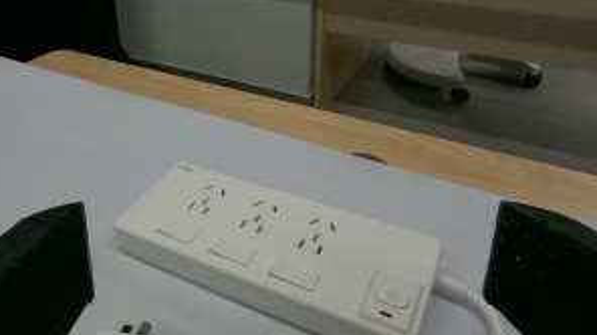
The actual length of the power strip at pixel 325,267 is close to twenty-one centimetres.
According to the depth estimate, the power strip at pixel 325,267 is twenty-seven centimetres from the camera.
